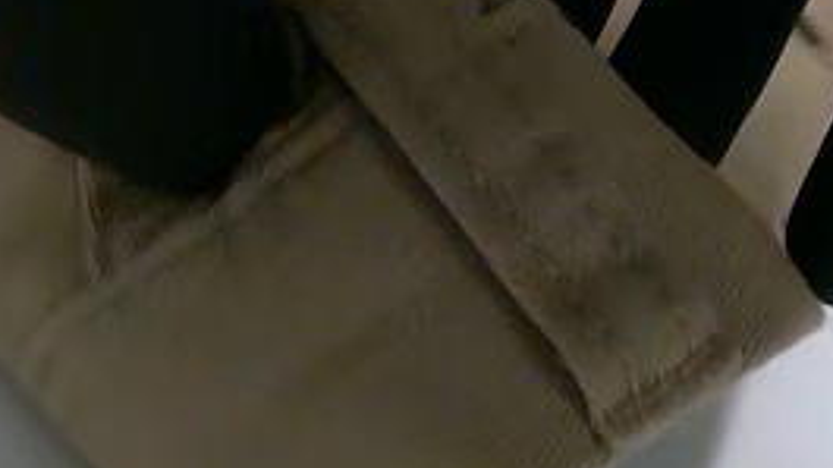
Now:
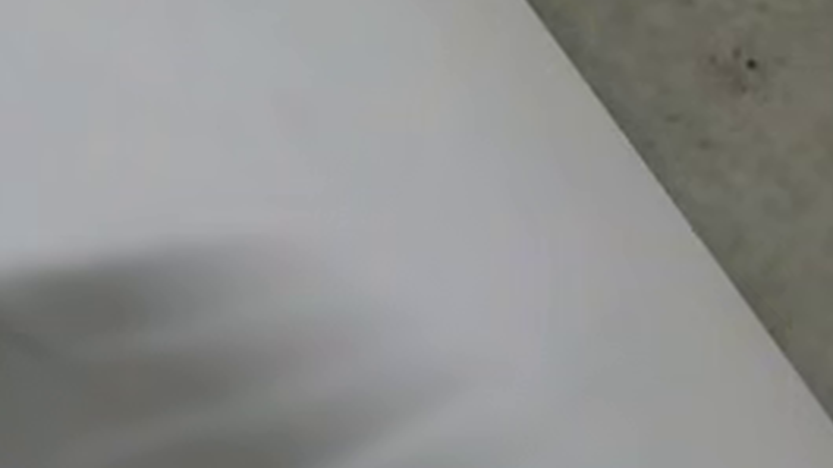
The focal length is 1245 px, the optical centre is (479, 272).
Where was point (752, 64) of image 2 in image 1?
out of view
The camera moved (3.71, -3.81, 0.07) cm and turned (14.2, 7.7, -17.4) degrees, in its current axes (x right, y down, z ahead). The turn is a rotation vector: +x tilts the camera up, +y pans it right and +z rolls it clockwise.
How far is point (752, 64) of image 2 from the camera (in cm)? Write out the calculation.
Match in image 1: out of view, so can't triangulate
Depth by eye ≈ 65.9 cm
